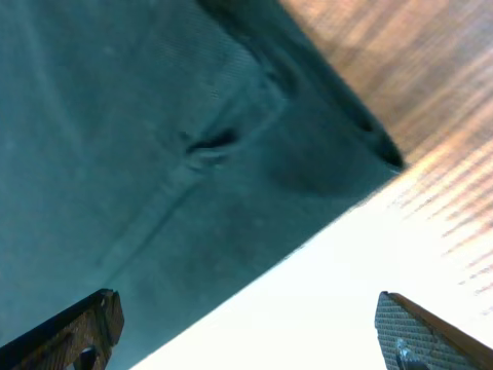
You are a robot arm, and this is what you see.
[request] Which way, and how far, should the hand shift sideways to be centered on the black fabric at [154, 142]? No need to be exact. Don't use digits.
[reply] four centimetres to the left
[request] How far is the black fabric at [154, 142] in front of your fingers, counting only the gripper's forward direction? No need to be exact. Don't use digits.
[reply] seven centimetres
